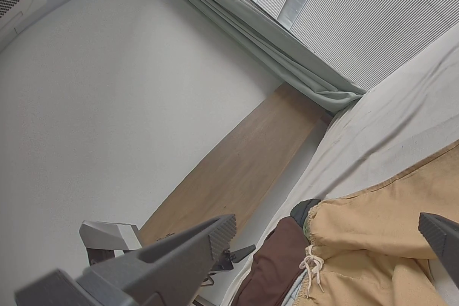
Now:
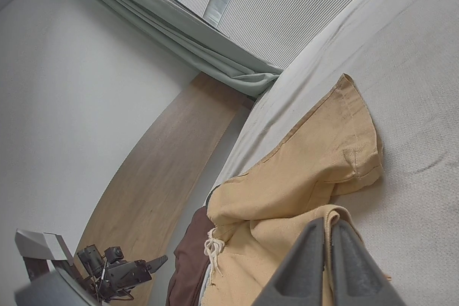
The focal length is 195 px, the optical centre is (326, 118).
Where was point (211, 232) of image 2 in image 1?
[309, 248]
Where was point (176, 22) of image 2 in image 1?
[267, 33]
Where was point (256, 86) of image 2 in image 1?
[338, 103]
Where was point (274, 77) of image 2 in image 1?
[356, 97]
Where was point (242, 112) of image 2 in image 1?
[320, 125]
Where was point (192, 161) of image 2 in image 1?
[270, 166]
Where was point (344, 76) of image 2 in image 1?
out of view
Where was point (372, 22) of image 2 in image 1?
out of view
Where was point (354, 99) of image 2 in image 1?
out of view
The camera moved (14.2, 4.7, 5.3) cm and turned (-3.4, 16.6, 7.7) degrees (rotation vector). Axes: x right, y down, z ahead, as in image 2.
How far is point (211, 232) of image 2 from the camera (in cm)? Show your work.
Match in image 1: (309, 248)
Lens distortion: too large to triangulate
Depth by eye ≈ 36.6 cm
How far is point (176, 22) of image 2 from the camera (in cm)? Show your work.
Match in image 1: (267, 33)
Lens distortion: too large to triangulate
Depth by eye ≈ 98.5 cm
